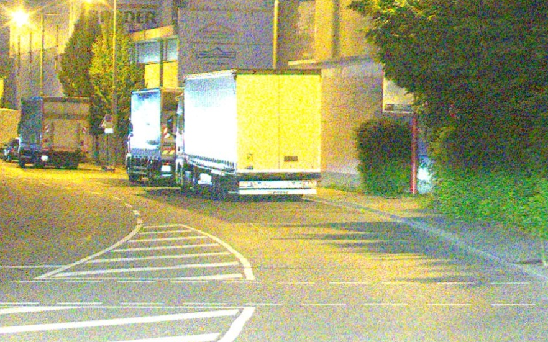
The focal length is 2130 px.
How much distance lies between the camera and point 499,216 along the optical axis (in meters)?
46.0

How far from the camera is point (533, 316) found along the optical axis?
73.9ft

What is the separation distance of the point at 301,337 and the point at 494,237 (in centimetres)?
2169

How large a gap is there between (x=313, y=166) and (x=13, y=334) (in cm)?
4407

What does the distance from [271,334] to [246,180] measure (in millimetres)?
45905

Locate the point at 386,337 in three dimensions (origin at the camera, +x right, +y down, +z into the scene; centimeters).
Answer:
(102, 151, 1940)

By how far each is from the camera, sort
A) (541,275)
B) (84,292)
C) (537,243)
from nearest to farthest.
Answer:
(84,292)
(541,275)
(537,243)

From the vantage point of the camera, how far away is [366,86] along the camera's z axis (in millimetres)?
73647

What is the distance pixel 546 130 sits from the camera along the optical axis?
4425cm

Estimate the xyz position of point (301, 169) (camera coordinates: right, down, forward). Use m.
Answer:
(0.81, -0.04, 63.37)

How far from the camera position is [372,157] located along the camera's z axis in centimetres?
7257

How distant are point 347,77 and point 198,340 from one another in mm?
57221

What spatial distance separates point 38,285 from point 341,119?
36.2 meters

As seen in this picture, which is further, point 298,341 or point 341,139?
point 341,139

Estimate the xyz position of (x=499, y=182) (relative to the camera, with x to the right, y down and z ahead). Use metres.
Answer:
(4.92, 0.26, 46.35)

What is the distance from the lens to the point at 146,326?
2090cm

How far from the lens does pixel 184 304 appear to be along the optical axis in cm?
2400

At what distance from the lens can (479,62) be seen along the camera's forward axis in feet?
146

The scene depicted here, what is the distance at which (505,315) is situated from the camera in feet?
74.2

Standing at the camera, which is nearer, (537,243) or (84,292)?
(84,292)

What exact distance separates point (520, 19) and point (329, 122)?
74.9ft

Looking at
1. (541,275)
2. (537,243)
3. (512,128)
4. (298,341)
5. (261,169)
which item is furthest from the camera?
(261,169)
